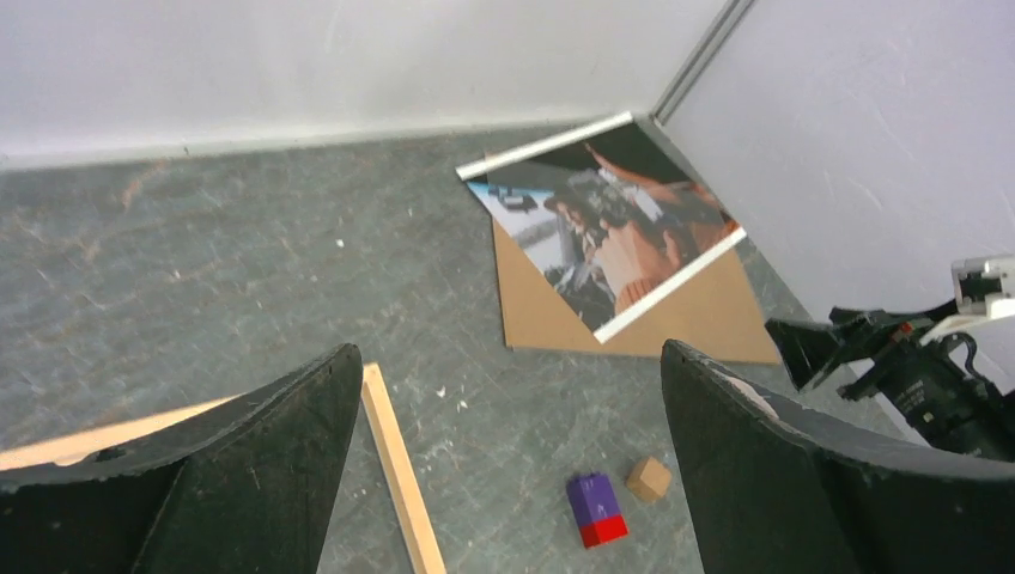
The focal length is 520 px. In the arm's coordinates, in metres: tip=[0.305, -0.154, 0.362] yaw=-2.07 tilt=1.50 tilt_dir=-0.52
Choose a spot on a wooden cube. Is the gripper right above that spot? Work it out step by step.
Wooden cube: at (650, 477)
Going straight down, the gripper lands at: (367, 548)
Gap right in the image ≈ 0.263 m
Gap up in the image ≈ 0.073 m
Image right, in the arm's axes = (cos(yaw), sin(yaw)) = (cos(-2.07), sin(-2.07)) = (-0.479, -0.878)
Image up, in the arm's axes = (-sin(yaw), cos(yaw)) = (0.878, -0.479)
Move = gap right × image right + gap up × image up = 0.263 × (-0.479, -0.878) + 0.073 × (0.878, -0.479) = (-0.062, -0.266) m
New position = tip + move = (0.305, -0.154) + (-0.062, -0.266) = (0.243, -0.420) m
Length of the move = √((-0.062)² + (-0.266)²) = 0.273 m
Lined up (within 0.02 m)? 0.273 ≥ 0.02, so no
